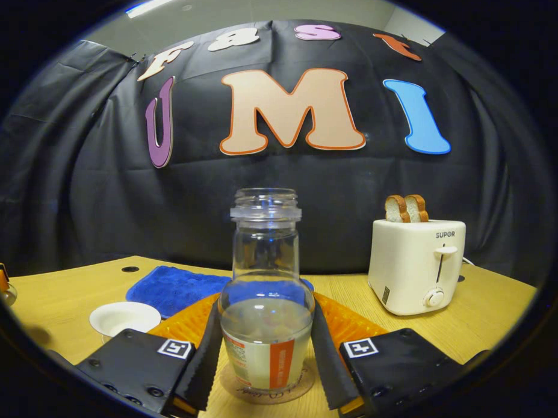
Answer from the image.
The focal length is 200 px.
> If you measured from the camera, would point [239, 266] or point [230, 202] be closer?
point [239, 266]
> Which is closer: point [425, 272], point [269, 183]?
point [425, 272]
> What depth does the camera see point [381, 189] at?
roughly 40.0 cm
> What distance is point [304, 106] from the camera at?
roughly 40.3 cm
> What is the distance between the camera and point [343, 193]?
roughly 41.4 cm
